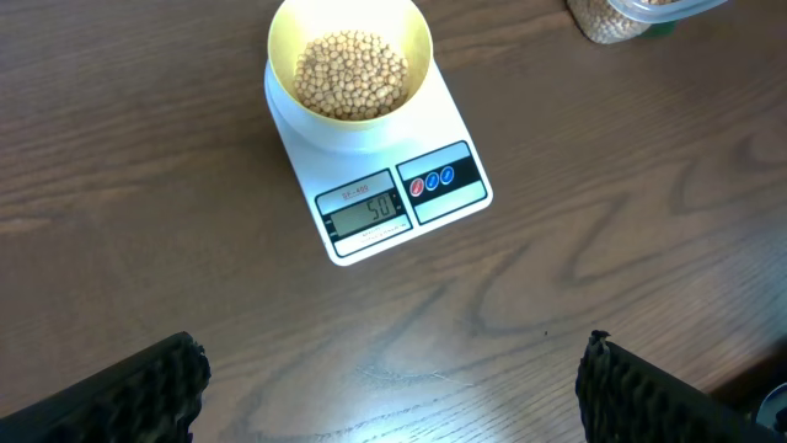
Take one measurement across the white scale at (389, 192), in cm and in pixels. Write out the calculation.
Real span ≈ 15.0 cm
Edges: (293, 170), (454, 105)
Span in the image = sqrt((454 - 293)^2 + (170 - 105)^2) = 174 px
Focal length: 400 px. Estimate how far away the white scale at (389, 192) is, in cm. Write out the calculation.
Depth = focal length * real span / span in the image = 400 * 15.0 / 174 = 34.5 cm
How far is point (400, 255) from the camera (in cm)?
34.5
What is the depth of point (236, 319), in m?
0.321
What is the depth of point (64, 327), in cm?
30.7
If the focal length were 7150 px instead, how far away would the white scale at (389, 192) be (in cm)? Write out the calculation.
Depth = focal length * real span / span in the image = 7150 * 15.0 / 174 = 616.4 cm
